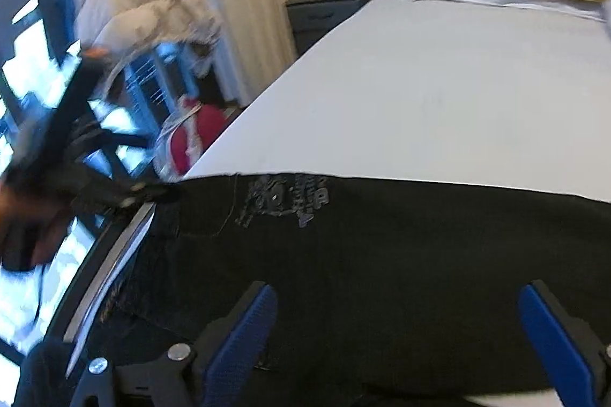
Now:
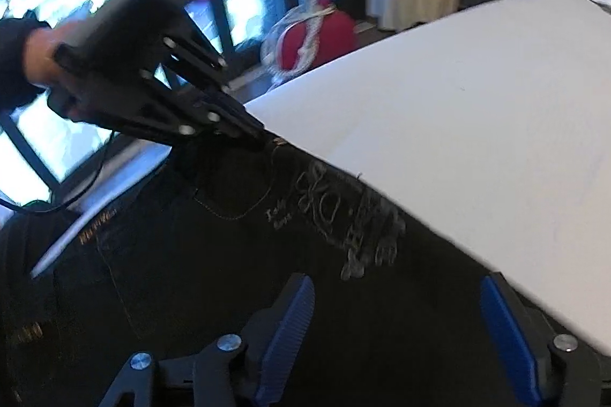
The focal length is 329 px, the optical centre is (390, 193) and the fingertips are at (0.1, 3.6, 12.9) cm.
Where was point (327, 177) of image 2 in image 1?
[271, 178]
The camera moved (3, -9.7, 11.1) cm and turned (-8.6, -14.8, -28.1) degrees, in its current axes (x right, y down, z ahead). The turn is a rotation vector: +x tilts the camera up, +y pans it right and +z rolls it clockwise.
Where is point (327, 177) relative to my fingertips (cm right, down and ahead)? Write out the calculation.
In image 1: (271, 178)
Lens distortion: too large to triangulate
Depth by eye ~ 24.3 cm
Right of the camera = (x - centre x) * depth / focal length = (327 - 390) * 24.3 / 329 = -4.7 cm
Down from the camera = (y - centre y) * depth / focal length = (177 - 193) * 24.3 / 329 = -1.2 cm
Offset = (right, down, depth) - fingertips = (-4.7, -1.2, 24.3) - (0.1, 3.6, 12.9) = (-4.8, -4.8, 11.4) cm
Would closing now pinch that exact spot? no
